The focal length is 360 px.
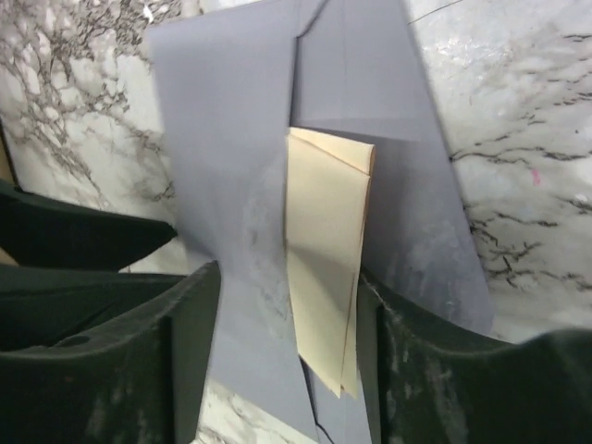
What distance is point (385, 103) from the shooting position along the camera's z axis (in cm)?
12.5

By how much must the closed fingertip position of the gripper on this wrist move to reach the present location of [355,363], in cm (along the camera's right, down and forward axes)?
(3.0, 4.0, 0.6)

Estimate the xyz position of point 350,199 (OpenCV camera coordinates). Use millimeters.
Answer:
(19, -9, 136)

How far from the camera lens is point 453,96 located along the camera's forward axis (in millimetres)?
111

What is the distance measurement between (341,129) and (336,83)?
0.02 metres

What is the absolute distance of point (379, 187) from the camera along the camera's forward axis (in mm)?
136

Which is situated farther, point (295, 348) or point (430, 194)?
point (295, 348)

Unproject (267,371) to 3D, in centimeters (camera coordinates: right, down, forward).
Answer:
(-1.9, 8.9, 21.8)

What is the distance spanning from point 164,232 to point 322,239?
11.5 centimetres

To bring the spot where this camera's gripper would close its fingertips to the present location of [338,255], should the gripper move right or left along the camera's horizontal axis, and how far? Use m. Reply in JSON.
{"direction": "right", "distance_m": 0.022}

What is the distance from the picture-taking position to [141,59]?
0.644ft

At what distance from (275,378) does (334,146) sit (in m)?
0.15

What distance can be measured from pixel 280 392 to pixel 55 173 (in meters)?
0.27

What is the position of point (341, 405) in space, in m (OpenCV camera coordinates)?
(0.022, 0.095, 0.188)

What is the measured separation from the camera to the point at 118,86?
21.8cm

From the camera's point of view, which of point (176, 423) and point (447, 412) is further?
point (176, 423)

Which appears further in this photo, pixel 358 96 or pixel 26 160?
pixel 26 160

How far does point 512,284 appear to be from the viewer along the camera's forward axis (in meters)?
0.12

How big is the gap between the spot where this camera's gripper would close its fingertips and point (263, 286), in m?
0.05

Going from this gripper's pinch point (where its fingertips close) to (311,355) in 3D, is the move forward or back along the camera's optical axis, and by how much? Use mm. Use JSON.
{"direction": "forward", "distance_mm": 30}

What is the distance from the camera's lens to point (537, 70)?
9.7 centimetres

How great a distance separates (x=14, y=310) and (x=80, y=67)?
0.17 metres

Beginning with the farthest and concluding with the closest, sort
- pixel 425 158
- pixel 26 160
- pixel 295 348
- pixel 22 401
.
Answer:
pixel 26 160 > pixel 295 348 > pixel 425 158 > pixel 22 401

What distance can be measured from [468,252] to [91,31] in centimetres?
24.2

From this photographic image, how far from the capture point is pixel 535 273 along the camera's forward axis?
0.371ft

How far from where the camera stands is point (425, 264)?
0.14 meters

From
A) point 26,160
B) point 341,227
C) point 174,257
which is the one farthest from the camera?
point 26,160
